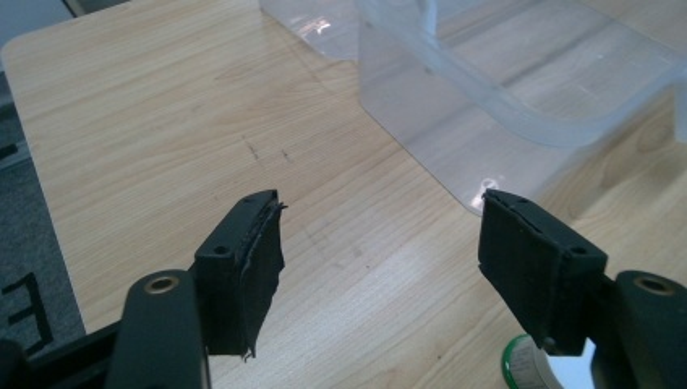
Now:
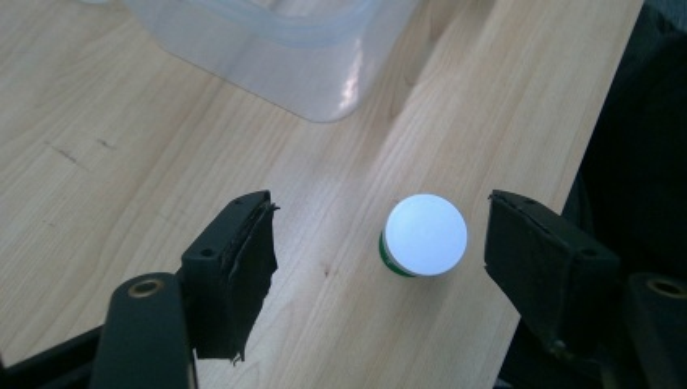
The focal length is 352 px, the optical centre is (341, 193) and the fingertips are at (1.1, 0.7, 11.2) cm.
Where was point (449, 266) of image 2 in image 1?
out of view
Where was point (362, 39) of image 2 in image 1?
[569, 156]
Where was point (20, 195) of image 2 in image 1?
[205, 165]
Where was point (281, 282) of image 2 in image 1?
[383, 350]
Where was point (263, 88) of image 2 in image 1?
[434, 165]
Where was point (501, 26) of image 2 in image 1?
[679, 202]
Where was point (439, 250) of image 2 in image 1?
out of view
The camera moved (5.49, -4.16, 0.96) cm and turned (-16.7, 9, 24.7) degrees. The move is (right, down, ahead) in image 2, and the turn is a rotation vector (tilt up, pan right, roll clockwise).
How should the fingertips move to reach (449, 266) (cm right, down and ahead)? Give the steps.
Same point in image 1: out of view, so can't triangulate
Depth by eye ≈ 16.7 cm
Right of the camera = (x - centre x) × depth / focal length = (449 - 341) × 16.7 / 352 = 5.1 cm
Down from the camera = (y - centre y) × depth / focal length = (266 - 193) × 16.7 / 352 = 3.5 cm
Offset = (right, down, depth) - fingertips = (5.1, 3.5, 16.7) - (1.1, 0.7, 11.2) = (4.0, 2.8, 5.5) cm
Between the fingers? no
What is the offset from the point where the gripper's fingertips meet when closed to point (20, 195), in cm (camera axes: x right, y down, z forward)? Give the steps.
Same point in image 1: (205, 165)
Lens distortion: small
Without the rotation = (205, 165) rotated by (16.7, -9, -24.7) degrees = (108, 135)
Shift in x = 108 - 20 = 88 px
Pixels from centre = 108 - 341 = -233 px
Depth = (focal length × move right - pixels from centre × move ahead) / shift = (352 × 5.49 - (-233) × 0.96) / 88 = (1932.48 - (-223.68)) / 88 = 2156.16 / 88 = 24.5 cm
Right of the camera ≈ -22.7 cm
Down from the camera ≈ 0.1 cm
Offset = (right, down, depth) - fingertips = (-22.7, 0.1, 24.5) - (1.1, 0.7, 11.2) = (-23.8, -0.6, 13.3) cm
Between the fingers? no
